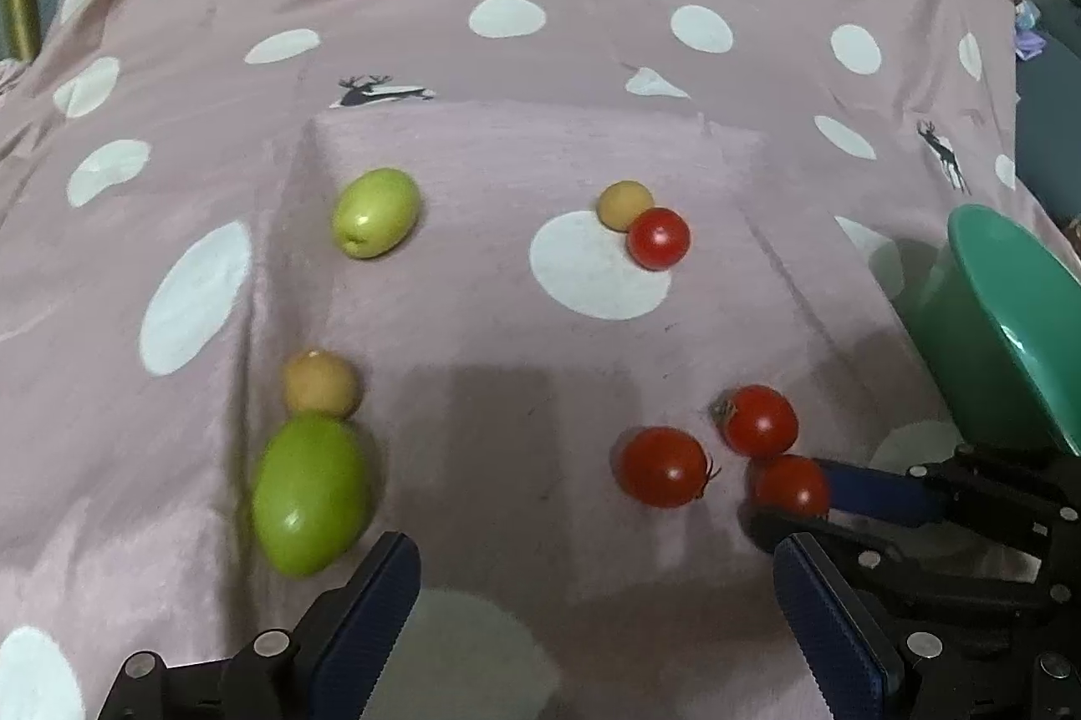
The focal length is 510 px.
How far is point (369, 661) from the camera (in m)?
0.079
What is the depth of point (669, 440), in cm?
17.0
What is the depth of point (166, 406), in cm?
13.6
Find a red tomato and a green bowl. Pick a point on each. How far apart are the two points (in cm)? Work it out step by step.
Red tomato: at (659, 235), depth ≈ 22.8 cm
Green bowl: at (1012, 349), depth ≈ 15.5 cm
Difference across the image ≈ 14.7 cm
Depth difference = 22.8 − 15.5 = 7.3 cm
Distance = √(difference across the image² + depth difference²) = √(14.7² + 7.3²) = 16.4 cm
